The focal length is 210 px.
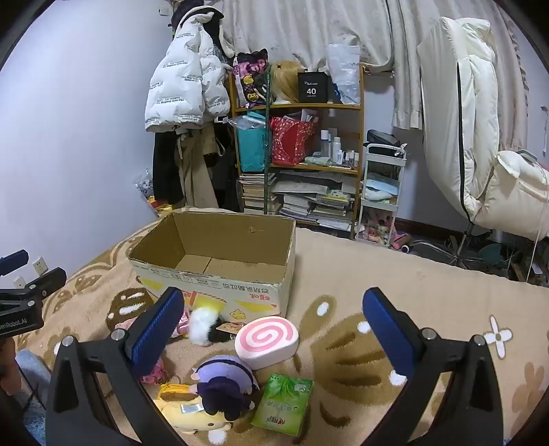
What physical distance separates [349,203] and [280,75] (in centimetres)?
77.1

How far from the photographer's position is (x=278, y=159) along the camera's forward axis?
108.3 centimetres

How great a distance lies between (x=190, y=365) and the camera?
241 millimetres

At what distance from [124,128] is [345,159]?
4.343 ft

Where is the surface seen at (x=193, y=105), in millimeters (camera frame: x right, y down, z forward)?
(-365, -560, 806)

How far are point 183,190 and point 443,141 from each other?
4.410 feet

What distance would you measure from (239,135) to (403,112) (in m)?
0.87

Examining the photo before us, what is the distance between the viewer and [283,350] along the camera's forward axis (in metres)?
0.23

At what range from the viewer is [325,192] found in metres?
1.11

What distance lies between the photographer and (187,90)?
2.528 ft

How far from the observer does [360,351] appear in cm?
24.7

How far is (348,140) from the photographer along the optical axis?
42.79 inches

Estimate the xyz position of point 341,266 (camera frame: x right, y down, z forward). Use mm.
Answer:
(139, 77, 410)

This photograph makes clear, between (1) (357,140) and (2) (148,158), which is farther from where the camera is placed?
(2) (148,158)

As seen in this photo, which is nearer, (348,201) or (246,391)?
(246,391)

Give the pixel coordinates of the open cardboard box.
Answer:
(219,270)

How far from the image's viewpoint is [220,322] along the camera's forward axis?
28.1cm

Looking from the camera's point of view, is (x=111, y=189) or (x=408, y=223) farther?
(x=408, y=223)

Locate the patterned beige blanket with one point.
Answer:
(394, 274)
